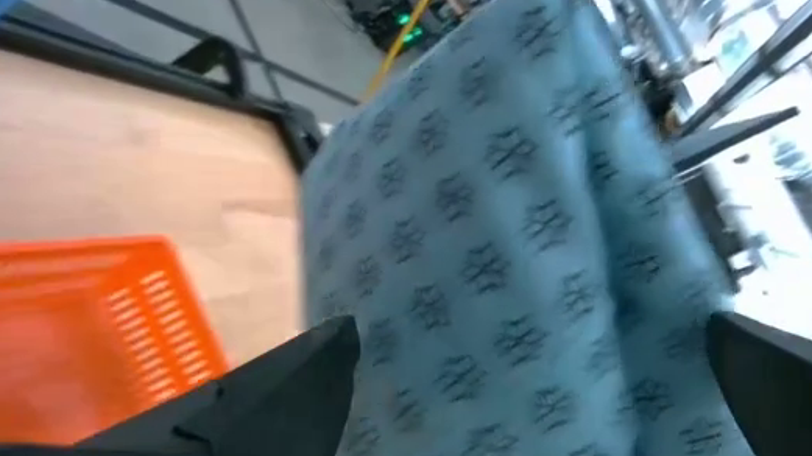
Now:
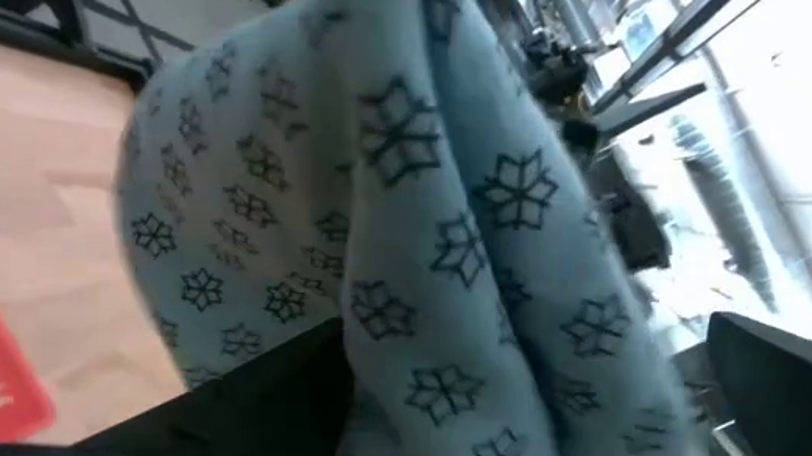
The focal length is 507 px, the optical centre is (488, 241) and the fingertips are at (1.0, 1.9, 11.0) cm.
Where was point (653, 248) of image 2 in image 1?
[744, 272]
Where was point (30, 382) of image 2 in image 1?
[219, 354]
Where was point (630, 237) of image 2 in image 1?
[722, 259]
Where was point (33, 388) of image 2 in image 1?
[221, 359]
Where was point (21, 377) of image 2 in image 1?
[213, 349]
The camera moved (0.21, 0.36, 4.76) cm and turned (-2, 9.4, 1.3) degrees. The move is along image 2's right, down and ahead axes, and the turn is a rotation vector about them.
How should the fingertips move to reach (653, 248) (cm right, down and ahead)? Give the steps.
Same point in image 1: (744, 272)
Lens distortion: small
With the camera's turn undone = (744, 272) rotated by (2, -9.4, -1.3) degrees = (647, 248)
Shift in x = 647 - 653 = -6 px, too small to triangulate
Depth ≈ 33.5 cm
Right of the camera = (x - centre x) * depth / focal length = (653 - 488) * 33.5 / 507 = 10.9 cm
Down from the camera = (y - centre y) * depth / focal length = (248 - 241) * 33.5 / 507 = 0.5 cm
From the fingertips = (right, down, depth) - fingertips = (10.9, 0.5, 33.5) - (1.0, 1.9, 11.0) = (9.9, -1.4, 22.5) cm
Between the fingers? no
